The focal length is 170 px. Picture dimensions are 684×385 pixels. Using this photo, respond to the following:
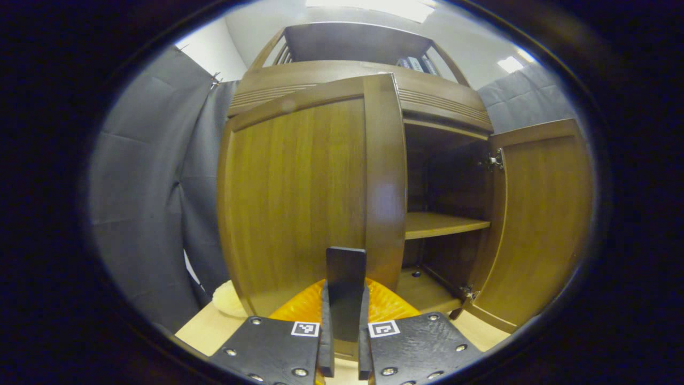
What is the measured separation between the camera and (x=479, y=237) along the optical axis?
1.113ft

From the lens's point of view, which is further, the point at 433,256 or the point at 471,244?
the point at 433,256

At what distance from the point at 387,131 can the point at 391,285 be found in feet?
0.546

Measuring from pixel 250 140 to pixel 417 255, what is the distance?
2.479ft

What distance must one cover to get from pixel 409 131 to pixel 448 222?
0.262 meters

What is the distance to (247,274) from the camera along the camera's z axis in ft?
0.699

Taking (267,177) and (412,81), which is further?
(412,81)

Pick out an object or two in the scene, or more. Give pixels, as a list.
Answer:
- shoe cabinet [342,58]
- door handle [346,291]

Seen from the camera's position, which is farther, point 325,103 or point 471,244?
point 471,244

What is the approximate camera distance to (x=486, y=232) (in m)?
0.315

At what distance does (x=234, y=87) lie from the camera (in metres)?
0.879

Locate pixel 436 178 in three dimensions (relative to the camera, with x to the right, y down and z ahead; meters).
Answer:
(0.361, -0.073, 0.580)

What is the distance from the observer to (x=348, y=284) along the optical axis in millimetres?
116

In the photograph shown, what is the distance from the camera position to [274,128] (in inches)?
7.49

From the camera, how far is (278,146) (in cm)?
18.9

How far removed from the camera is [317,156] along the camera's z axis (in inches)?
6.85

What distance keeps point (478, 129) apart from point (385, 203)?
0.376 metres

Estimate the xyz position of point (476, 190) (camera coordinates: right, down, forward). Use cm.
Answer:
(36.5, -1.4, 35.7)
